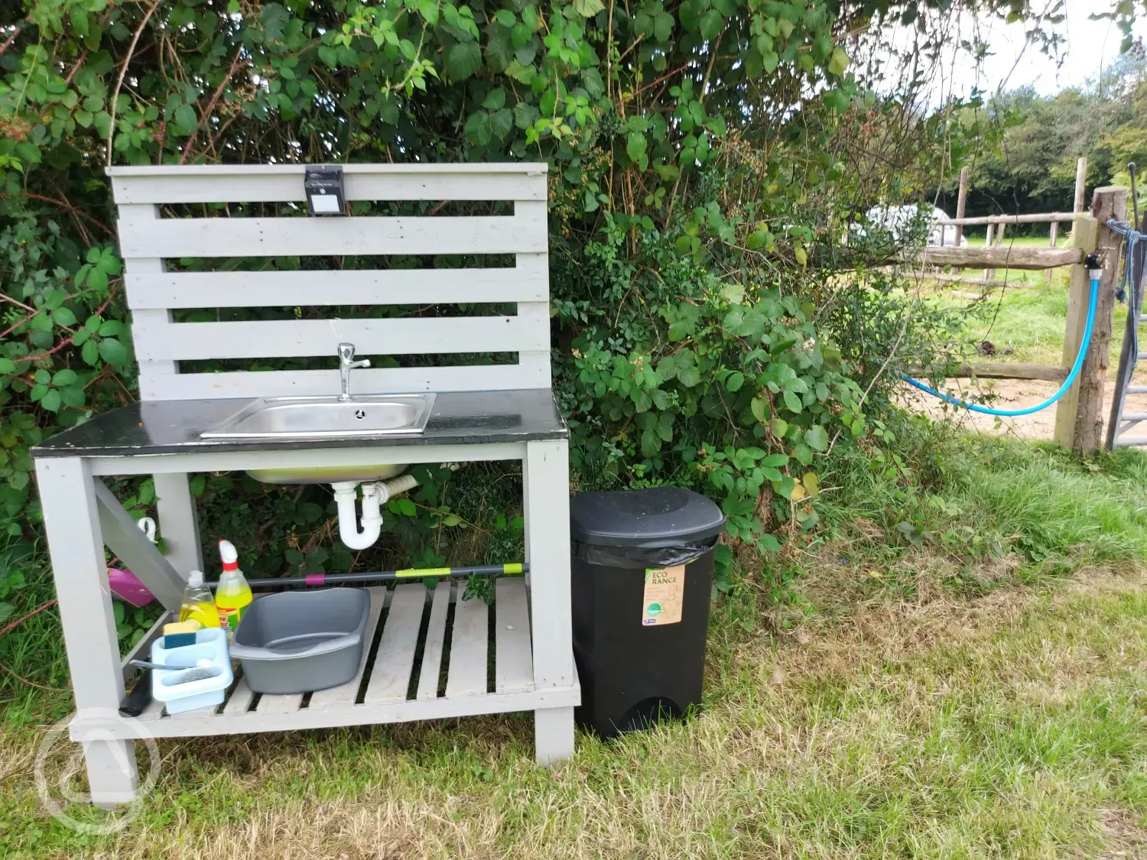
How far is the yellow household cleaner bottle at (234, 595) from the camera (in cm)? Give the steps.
Edges: (236, 549), (229, 638)
Real size across the line of sight ≈ 27.3 cm
Size in the image = √((236 − 229)² + (638 − 549)²) = 89 px
Focal length ≈ 710 px
Distance = focal length × real size ÷ size in the image = 710 × 27.3 ÷ 89 = 217.8 cm
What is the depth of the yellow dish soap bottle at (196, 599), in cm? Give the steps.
Edges: (199, 570), (200, 627)
Real size across the line of sight ≈ 17.0 cm
Size in the image = √((200 − 199)² + (627 − 570)²) = 57 px
Distance = focal length × real size ÷ size in the image = 710 × 17.0 ÷ 57 = 211.8 cm
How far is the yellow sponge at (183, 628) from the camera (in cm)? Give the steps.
Edges: (163, 628), (200, 625)
Real size across the line of sight ≈ 10.5 cm
Size in the image = √((200 − 163)² + (628 − 625)²) = 37 px
Distance = focal length × real size ÷ size in the image = 710 × 10.5 ÷ 37 = 201.5 cm
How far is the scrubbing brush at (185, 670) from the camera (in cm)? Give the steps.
Edges: (137, 668), (221, 668)
Real size across the line of sight ≈ 22.7 cm
Size in the image = 221 − 137 = 84 px
Distance = focal length × real size ÷ size in the image = 710 × 22.7 ÷ 84 = 191.9 cm
